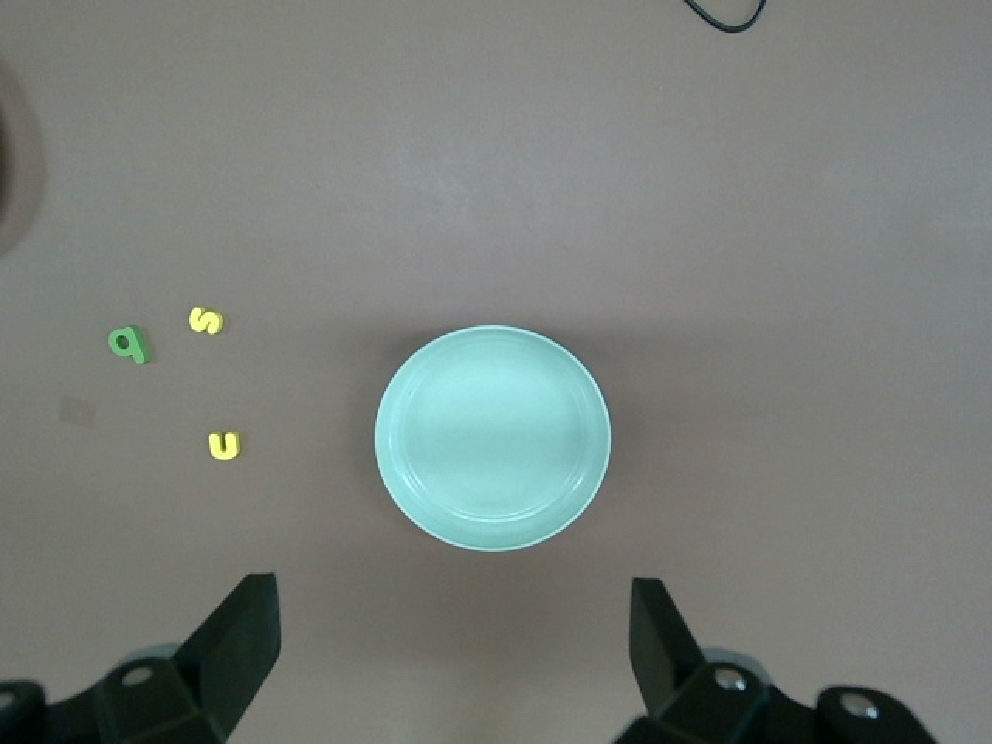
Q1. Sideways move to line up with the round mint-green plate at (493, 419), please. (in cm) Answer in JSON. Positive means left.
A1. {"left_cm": -0.9}

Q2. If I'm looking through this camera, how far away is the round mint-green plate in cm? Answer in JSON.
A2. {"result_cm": 52.0}

